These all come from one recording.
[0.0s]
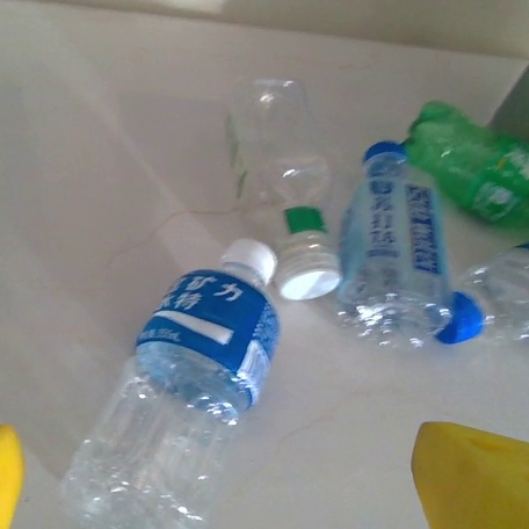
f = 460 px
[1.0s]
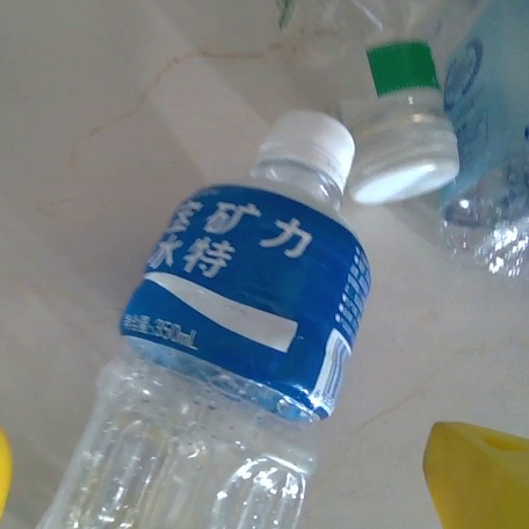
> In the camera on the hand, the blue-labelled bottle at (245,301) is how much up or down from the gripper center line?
Up 0.9 inches.
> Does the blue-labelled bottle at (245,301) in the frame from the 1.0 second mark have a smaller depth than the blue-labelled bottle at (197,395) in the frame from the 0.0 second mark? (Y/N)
Y.
